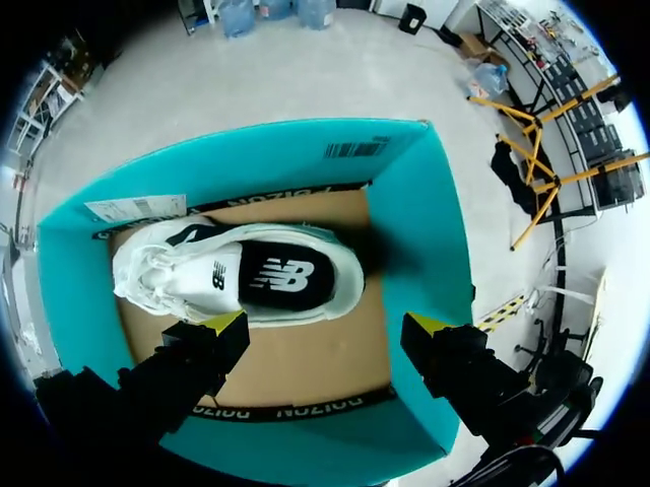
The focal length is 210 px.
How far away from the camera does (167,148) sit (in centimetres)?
9.2

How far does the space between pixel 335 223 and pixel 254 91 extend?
50.54 inches

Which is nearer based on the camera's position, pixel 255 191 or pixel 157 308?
pixel 157 308

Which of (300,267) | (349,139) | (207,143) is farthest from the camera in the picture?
(300,267)

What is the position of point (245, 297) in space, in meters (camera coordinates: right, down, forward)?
(-0.077, 0.055, 0.189)

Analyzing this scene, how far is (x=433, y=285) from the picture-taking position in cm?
14.2

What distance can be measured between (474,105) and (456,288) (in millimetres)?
2091

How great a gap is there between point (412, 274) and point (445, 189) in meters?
0.083

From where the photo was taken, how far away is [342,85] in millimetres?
1118

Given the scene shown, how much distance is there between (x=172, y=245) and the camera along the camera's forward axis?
5.59 inches

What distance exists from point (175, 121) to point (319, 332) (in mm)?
1497

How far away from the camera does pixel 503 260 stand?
46.45 inches

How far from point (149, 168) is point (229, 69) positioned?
1589 mm

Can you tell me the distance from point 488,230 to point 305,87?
4.987ft

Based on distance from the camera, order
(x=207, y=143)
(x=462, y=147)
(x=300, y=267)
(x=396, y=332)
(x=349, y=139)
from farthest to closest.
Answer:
(x=462, y=147) → (x=396, y=332) → (x=300, y=267) → (x=349, y=139) → (x=207, y=143)

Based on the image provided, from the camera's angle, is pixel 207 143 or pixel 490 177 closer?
pixel 207 143

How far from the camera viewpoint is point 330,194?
25.0 centimetres

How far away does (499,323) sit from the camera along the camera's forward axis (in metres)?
1.152

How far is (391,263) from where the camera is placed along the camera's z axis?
21.2cm

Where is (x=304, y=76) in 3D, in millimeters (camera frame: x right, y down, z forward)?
(-145, -1054, 1092)

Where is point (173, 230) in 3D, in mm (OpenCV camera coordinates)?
(-165, -10, 189)

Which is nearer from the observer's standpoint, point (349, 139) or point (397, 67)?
point (349, 139)

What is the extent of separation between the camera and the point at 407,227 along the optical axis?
0.559 feet
